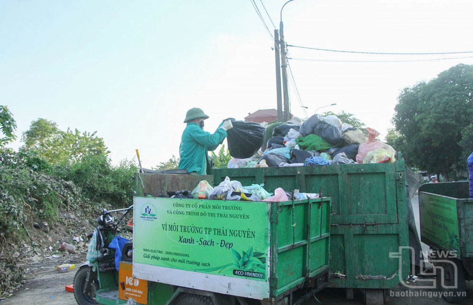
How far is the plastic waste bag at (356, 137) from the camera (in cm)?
555.5
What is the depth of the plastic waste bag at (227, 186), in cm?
343.4
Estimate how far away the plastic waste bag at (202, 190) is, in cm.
363.1
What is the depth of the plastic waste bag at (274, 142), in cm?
641.4
